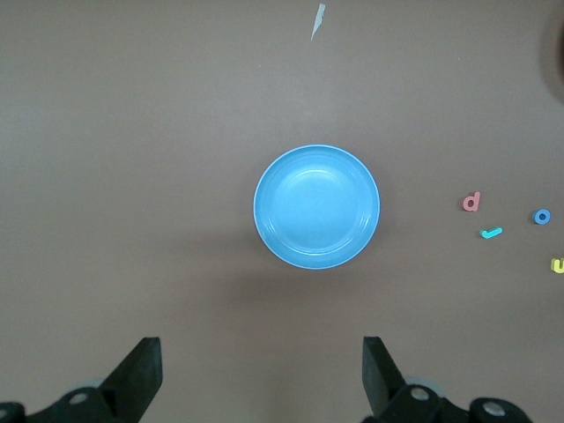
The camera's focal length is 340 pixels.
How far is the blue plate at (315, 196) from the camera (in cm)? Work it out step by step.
Actual size ≈ 19.6 cm
Edge pixels: (272, 251), (361, 162)
Size in the image = √((361 - 272)² + (251 - 162)²) = 126 px
Depth = focal length × actual size / size in the image = 340 × 19.6 / 126 = 52.9 cm
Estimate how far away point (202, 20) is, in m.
0.512
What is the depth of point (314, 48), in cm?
51.8
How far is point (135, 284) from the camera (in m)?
0.578
